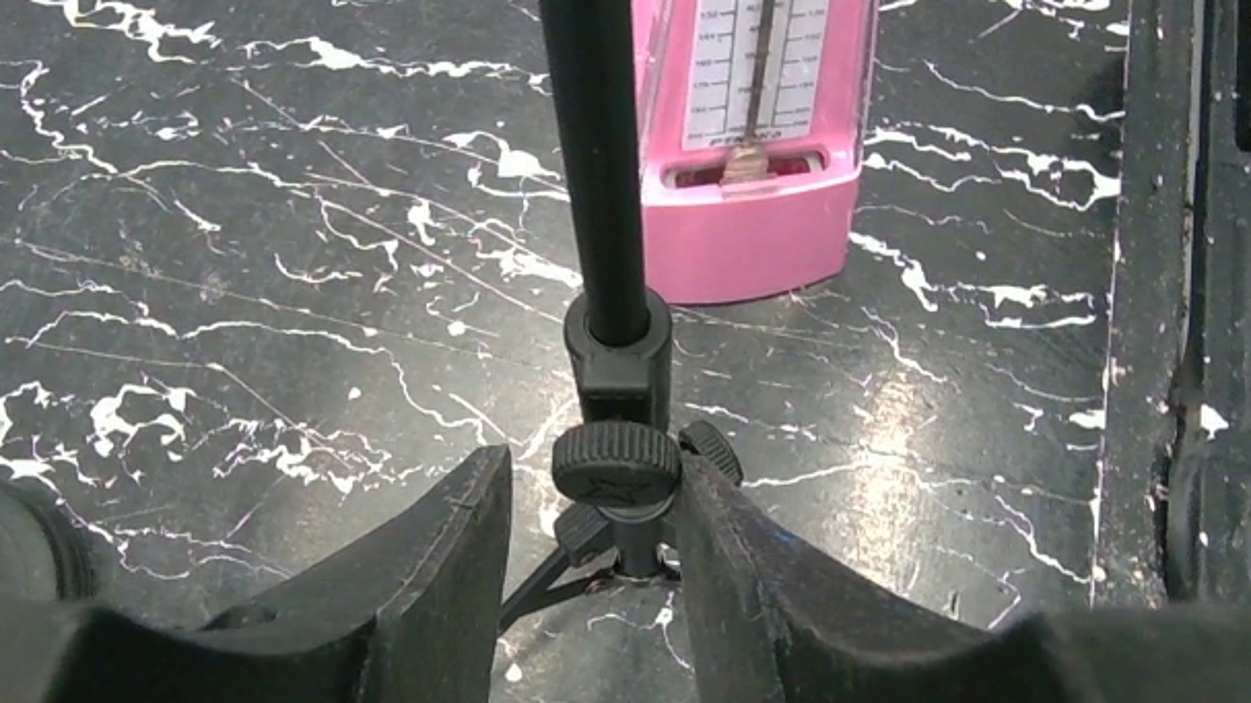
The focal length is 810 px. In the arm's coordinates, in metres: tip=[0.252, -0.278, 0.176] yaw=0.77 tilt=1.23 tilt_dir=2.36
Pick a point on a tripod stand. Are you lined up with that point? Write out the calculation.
Tripod stand: pixel (588, 97)
Going straight down, the gripper lands at: (590, 470)
Gap right in the image ≈ 0.002 m
Gap up in the image ≈ 0.031 m
Image right, in the arm's axes = (cos(yaw), sin(yaw)) = (cos(0.77), sin(0.77)) = (0.718, 0.696)
Image up, in the arm's axes = (-sin(yaw), cos(yaw)) = (-0.696, 0.718)
Move = gap right × image right + gap up × image up = 0.002 × (0.718, 0.696) + 0.031 × (-0.696, 0.718) = (-0.020, 0.024) m
New position = tip + move = (0.252, -0.278) + (-0.020, 0.024) = (0.232, -0.254) m
Distance to move = √((-0.020)² + 0.024²) = 0.031 m
Lined up (within 0.02 m)? 0.031 ≥ 0.02, so no
